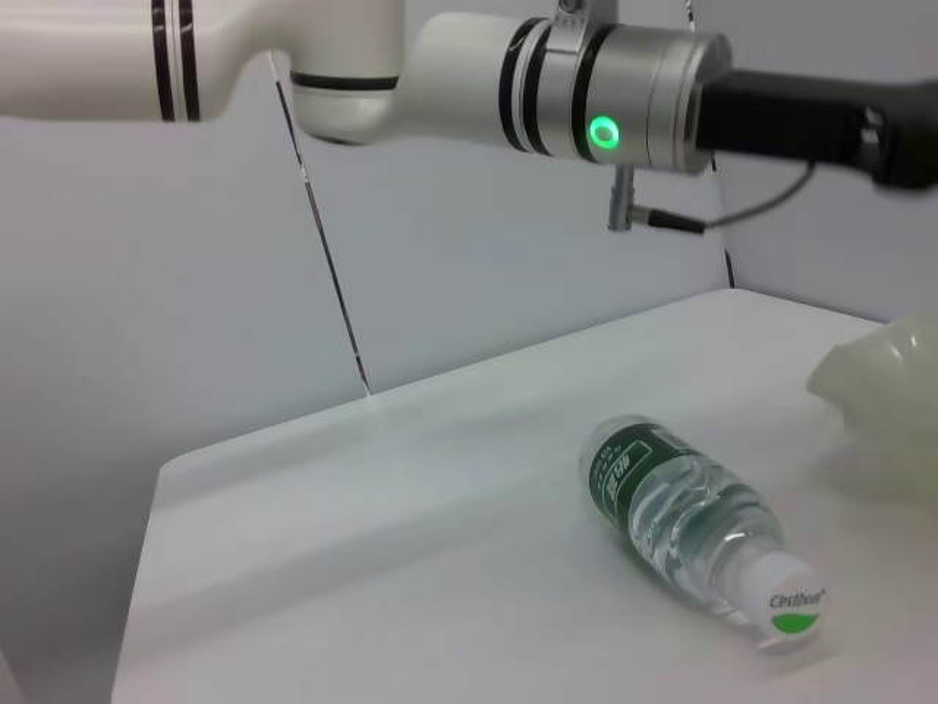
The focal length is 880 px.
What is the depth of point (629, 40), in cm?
39.0
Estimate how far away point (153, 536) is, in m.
0.646
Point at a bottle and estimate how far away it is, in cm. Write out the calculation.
Pixel: (689, 519)
Opposite edges: (658, 578), (749, 487)
Size in the image = √((749 − 658)² + (578 − 487)²) = 129 px
True size ≈ 6.1 cm
Distance from the camera = focal length × true size / size in the image = 880 × 6.1 / 129 = 41.6 cm
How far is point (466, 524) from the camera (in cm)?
54.6
